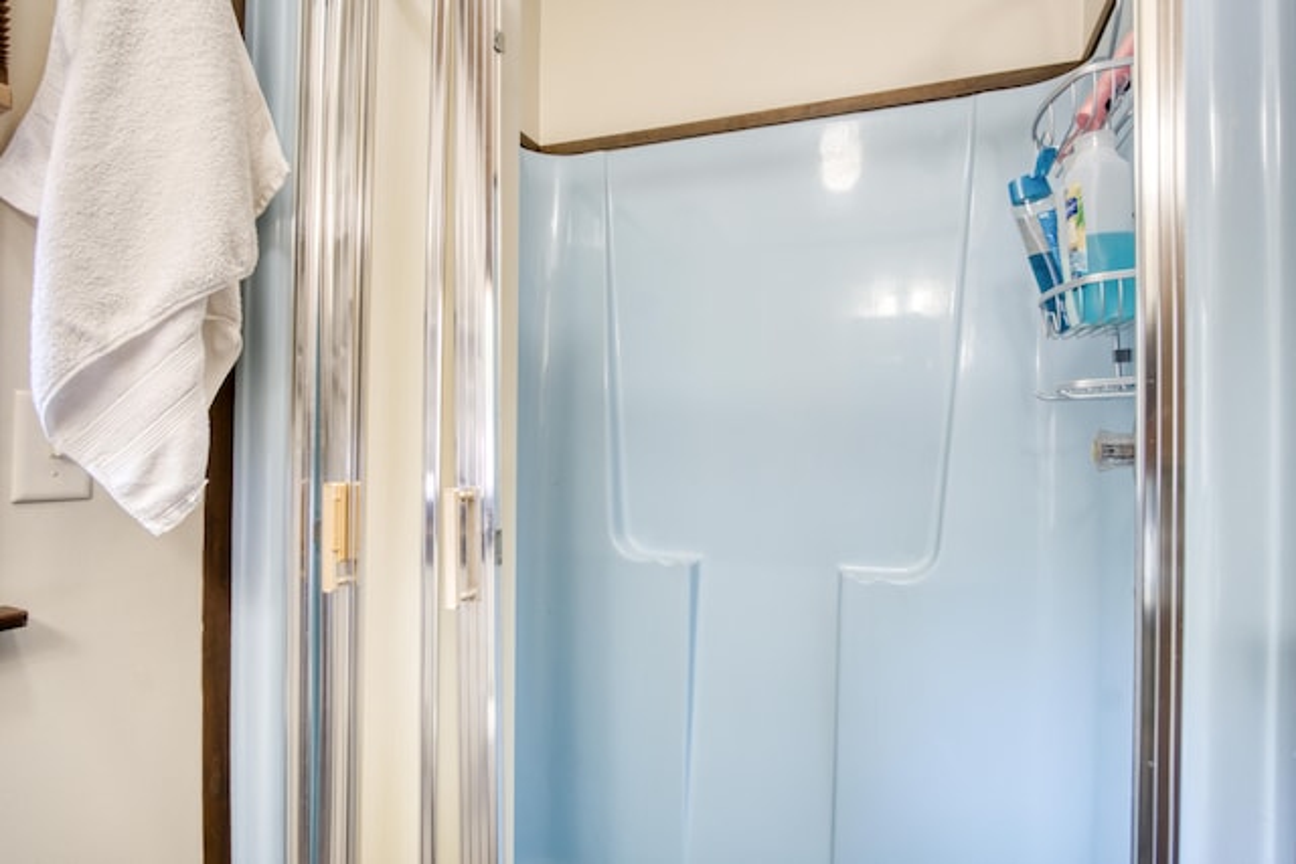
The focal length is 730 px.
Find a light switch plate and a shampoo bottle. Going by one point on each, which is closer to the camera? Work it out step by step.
Light switch plate: at (41, 462), depth ≈ 69.8 cm
Shampoo bottle: at (1098, 227), depth ≈ 86.6 cm
Compare the depths: 69.8 < 86.6
Closer: light switch plate
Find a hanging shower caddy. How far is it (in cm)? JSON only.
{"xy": [1100, 288], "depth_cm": 87.8}
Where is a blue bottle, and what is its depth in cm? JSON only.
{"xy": [1041, 233], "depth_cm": 95.9}
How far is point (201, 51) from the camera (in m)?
0.694
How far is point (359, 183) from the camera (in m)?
0.811
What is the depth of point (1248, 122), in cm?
52.0
